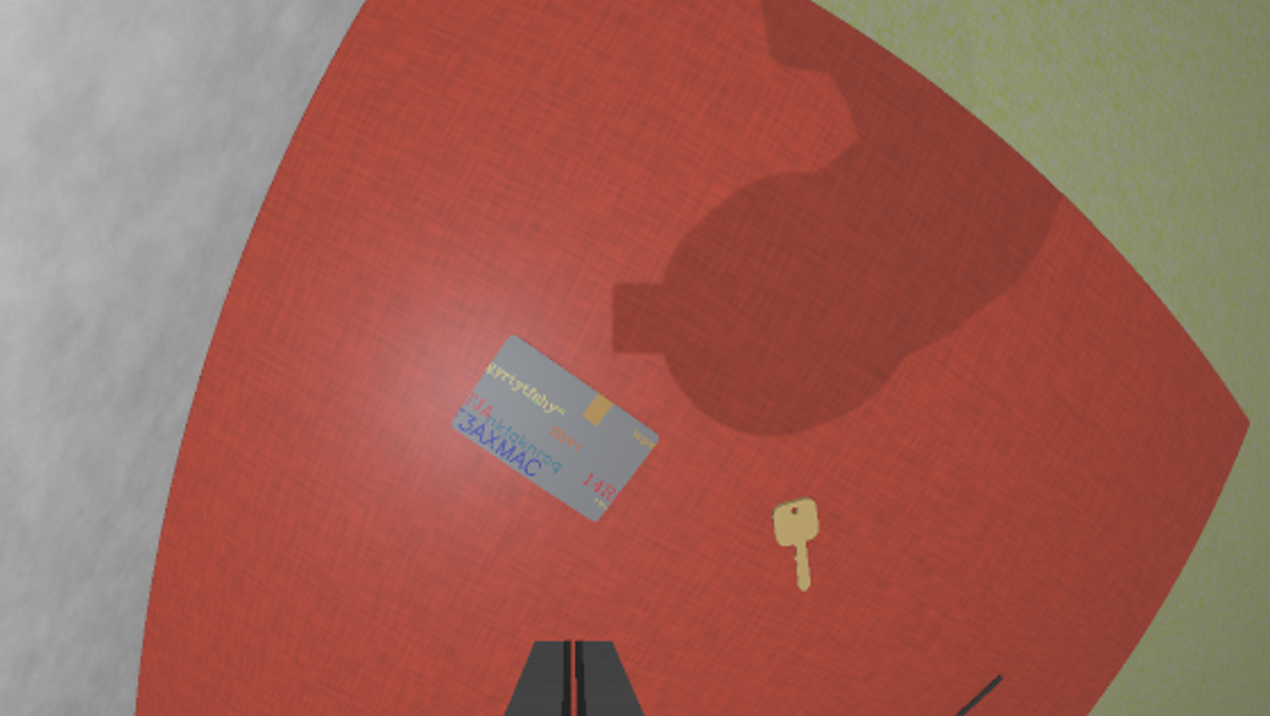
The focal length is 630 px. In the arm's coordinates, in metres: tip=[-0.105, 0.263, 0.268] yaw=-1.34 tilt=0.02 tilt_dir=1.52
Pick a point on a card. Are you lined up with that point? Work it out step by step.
Card: at (553, 429)
Spot straight below the gripper: (580, 438)
Offset right in the picture ≈ -0.013 m
Offset up in the picture ≈ 0.004 m
Picture right, in the arm's axes = (cos(yaw), sin(yaw)) = (cos(-1.34), sin(-1.34)) = (0.229, -0.973)
Picture up, in the arm's axes = (-sin(yaw), cos(yaw)) = (0.973, 0.229)
Move = offset right × picture right + offset up × picture up = -0.013 × (0.229, -0.973) + 0.004 × (0.973, 0.229) = (0.001, 0.014) m
Goal = tip + move = (-0.105, 0.263) + (0.001, 0.014) = (-0.104, 0.277) m
Distance to move = √(0.001² + 0.014²) = 0.014 m
Lined up (within 0.02 m)? 0.014 < 0.02, so yes
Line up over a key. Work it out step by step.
Key: at (797, 533)
Spot straight below the gripper: (580, 438)
Offset right in the picture ≈ 0.111 m
Offset up in the picture ≈ -0.051 m
Picture right, in the arm's axes = (cos(yaw), sin(yaw)) = (cos(-1.34), sin(-1.34)) = (0.229, -0.973)
Picture up, in the arm's axes = (-sin(yaw), cos(yaw)) = (0.973, 0.229)
Move = offset right × picture right + offset up × picture up = 0.111 × (0.229, -0.973) + (-0.051) × (0.973, 0.229) = (-0.024, -0.120) m
Goal = tip + move = (-0.105, 0.263) + (-0.024, -0.120) = (-0.129, 0.143) m
Distance to move = √((-0.024)² + (-0.120)²) = 0.122 m
Lined up to begin with (within 0.02 m)? 0.122 ≥ 0.02, so no
